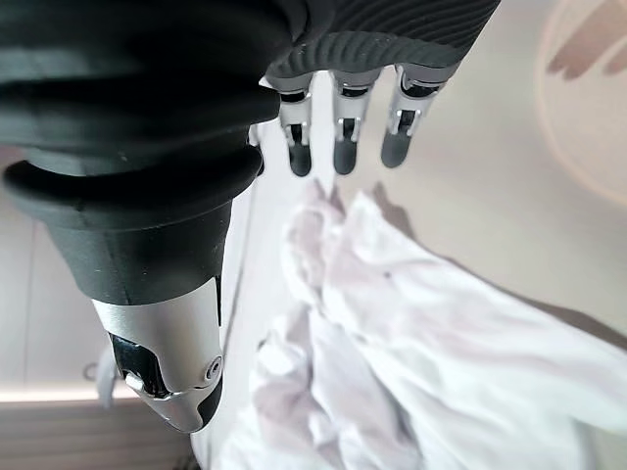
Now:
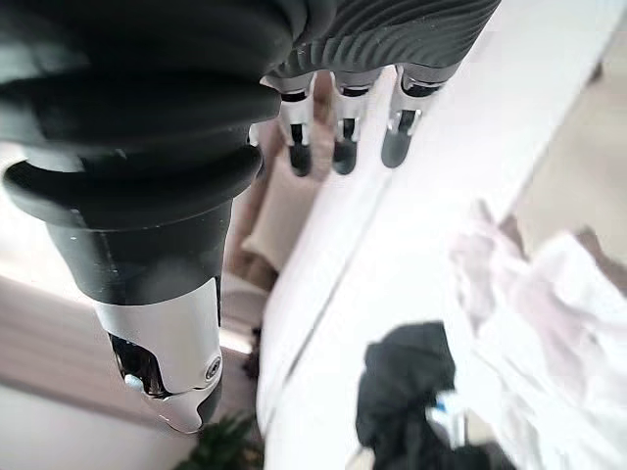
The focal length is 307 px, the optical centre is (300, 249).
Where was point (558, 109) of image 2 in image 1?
hidden
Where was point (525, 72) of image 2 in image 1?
hidden
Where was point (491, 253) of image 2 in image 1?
[321, 227]
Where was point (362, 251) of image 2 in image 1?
[232, 252]
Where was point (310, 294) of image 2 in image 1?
hidden
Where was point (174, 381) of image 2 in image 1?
on the gripper
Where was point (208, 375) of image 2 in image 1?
on the gripper
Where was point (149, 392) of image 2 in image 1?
on the gripper
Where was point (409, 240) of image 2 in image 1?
[264, 230]
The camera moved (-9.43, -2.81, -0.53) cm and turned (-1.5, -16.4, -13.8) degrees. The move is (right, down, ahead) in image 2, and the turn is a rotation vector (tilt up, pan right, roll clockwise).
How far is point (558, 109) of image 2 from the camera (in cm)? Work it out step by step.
Same point in image 1: hidden, so can't triangulate
Depth by eye ≈ 39.3 cm
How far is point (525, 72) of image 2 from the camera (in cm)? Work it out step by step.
Same point in image 1: hidden, so can't triangulate
Depth by eye ≈ 47.4 cm
